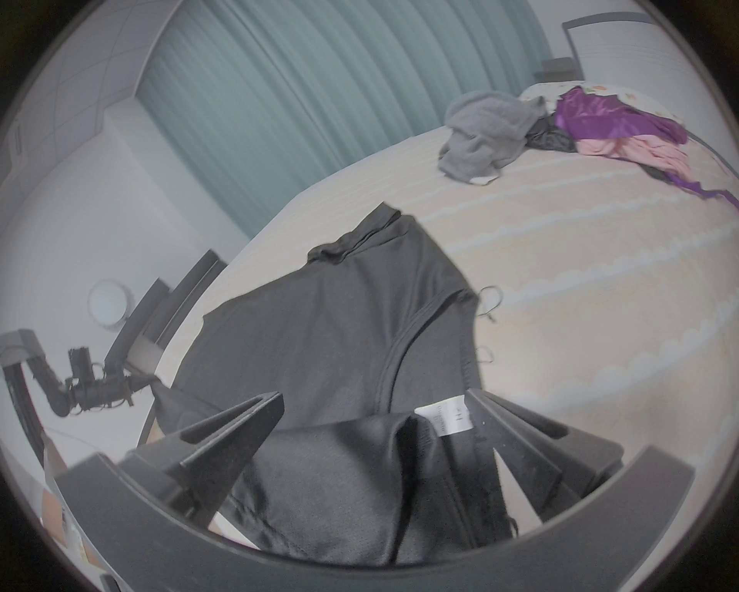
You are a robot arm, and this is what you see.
Is the point at (238, 192) further back in the scene than the point at (278, 309)?
(A) Yes (B) No
A
Is the point at (378, 320) further back in the scene than the point at (481, 453)?
(A) Yes (B) No
A
Is the point at (465, 446) further back in the scene than the point at (211, 355)?
(A) No (B) Yes
A
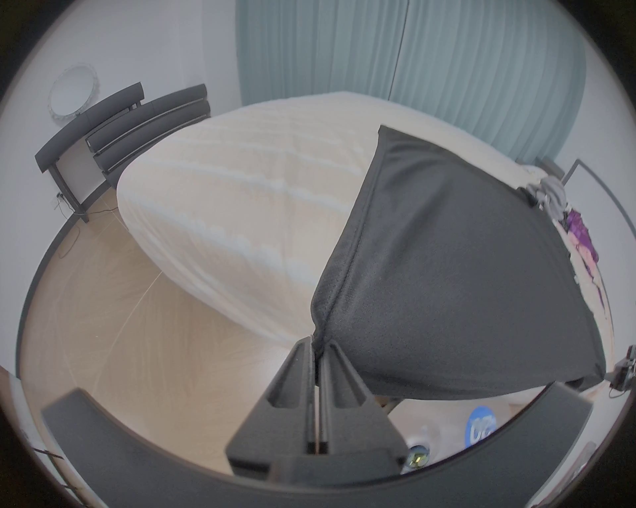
Is the point at (255, 359) further back in the scene than the point at (207, 267)?
(A) No (B) Yes
B
Is the point at (440, 248) further back in the scene than the point at (205, 321)?
(A) No (B) Yes
A
Is the point at (358, 278) further back in the scene than the point at (177, 160)?
(A) Yes (B) No
B
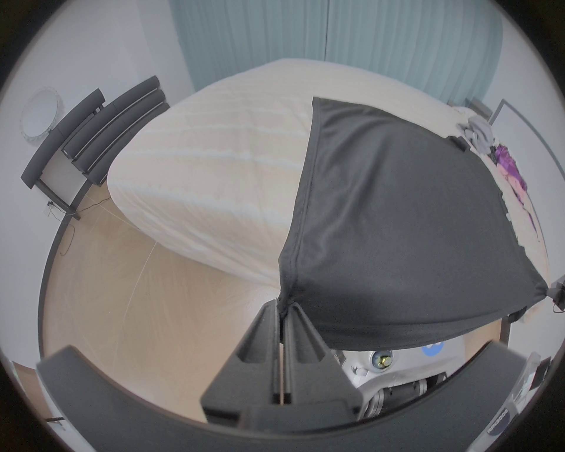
Is the point at (350, 156) further back in the scene than the point at (268, 293)?
(A) No (B) Yes
A
Is the point at (196, 293) further back in the scene than the point at (348, 253)?
(A) Yes (B) No
A
Is the point at (183, 320) further back in the scene than the point at (279, 129)?
(A) No (B) Yes
B
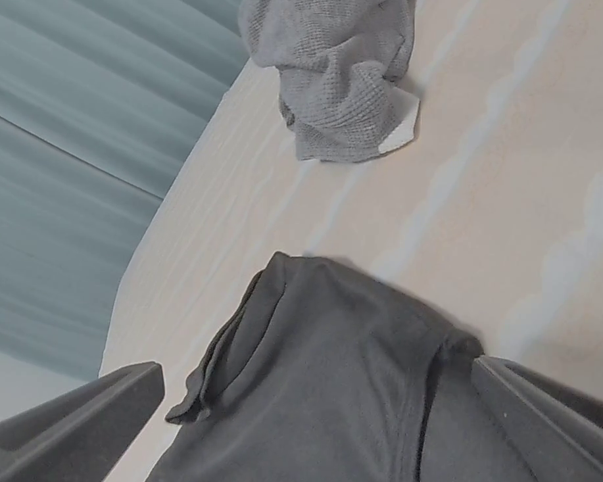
Is the point at (452, 195) further back in the scene than the point at (87, 354)?
(A) Yes (B) No
B
Is the point at (100, 247) further back in the scene than the point at (588, 143)?
(A) Yes (B) No
A
Is the point at (256, 258) further back in the scene than the point at (428, 141)?
(A) No (B) Yes
B
